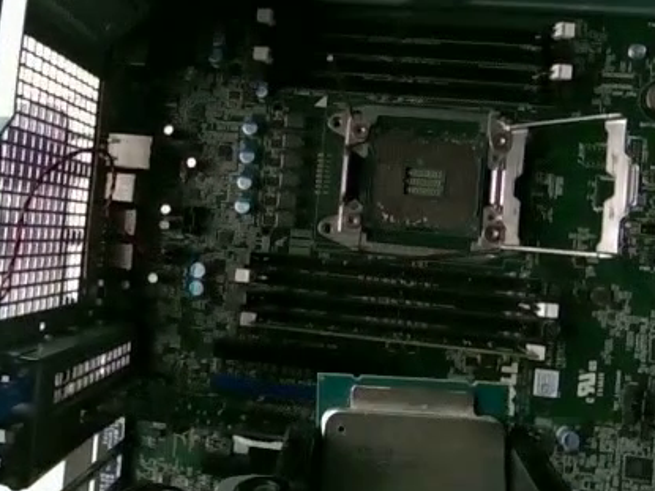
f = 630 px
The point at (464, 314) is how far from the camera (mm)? I'd estimate 305 millimeters.
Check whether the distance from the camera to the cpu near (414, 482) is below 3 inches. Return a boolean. False
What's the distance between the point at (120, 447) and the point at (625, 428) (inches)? Estimated: 9.4 inches.
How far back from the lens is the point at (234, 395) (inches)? 11.7 inches from the camera.
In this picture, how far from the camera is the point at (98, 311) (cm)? The point at (98, 311) sits about 28.9 centimeters away.
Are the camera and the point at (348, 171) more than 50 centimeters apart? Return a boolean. False
